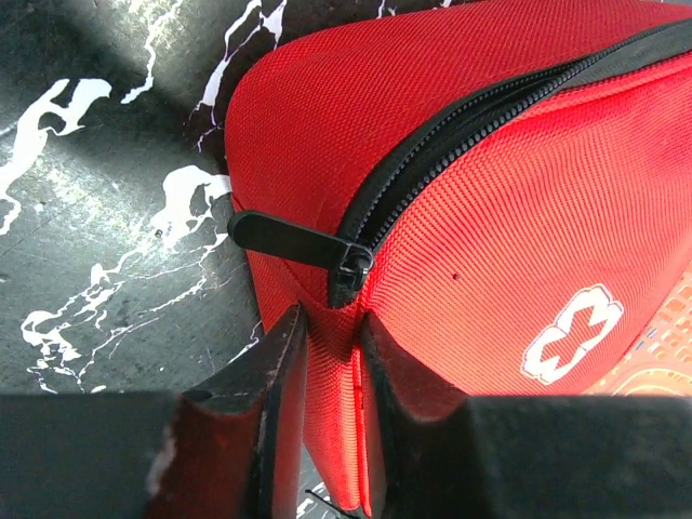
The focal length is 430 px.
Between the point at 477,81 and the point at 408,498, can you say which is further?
the point at 477,81

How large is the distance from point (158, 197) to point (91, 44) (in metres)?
0.055

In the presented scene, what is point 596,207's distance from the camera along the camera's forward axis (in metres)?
0.150

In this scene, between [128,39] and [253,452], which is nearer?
[253,452]

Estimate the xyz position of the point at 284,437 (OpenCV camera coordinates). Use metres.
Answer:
(-0.013, 0.041, 0.099)

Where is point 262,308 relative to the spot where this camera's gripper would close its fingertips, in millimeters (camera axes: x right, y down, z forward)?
(-34, 3, 48)

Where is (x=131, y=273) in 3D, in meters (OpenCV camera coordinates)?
(-0.086, 0.004, 0.176)

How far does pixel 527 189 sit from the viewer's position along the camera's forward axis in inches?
5.13

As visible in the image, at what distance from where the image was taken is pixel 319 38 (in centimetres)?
15.0

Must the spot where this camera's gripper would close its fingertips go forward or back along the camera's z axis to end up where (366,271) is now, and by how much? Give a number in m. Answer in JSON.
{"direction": "back", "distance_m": 0.038}

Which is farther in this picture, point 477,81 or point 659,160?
point 659,160

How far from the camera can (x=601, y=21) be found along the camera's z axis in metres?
0.127

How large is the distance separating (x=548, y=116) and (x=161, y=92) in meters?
0.123

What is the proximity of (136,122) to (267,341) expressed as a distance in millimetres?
92

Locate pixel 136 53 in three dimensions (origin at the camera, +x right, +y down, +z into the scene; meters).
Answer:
(-0.064, -0.066, 0.133)

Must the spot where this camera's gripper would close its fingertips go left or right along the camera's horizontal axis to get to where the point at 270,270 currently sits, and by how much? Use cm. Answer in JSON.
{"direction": "left", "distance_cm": 2.3}

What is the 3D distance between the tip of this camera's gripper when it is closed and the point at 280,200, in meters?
0.045

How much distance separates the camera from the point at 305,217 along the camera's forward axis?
120mm

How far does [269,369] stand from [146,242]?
10.7 centimetres

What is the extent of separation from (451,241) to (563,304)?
8.3cm

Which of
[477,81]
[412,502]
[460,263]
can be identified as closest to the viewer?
[412,502]

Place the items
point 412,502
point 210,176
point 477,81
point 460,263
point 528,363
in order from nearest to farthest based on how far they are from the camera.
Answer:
point 412,502 → point 477,81 → point 460,263 → point 210,176 → point 528,363

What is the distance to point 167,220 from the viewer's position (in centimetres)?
17.1

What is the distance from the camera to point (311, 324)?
0.135 metres

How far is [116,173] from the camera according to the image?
0.495ft

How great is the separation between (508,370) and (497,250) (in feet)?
0.256

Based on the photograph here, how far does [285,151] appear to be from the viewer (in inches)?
5.01
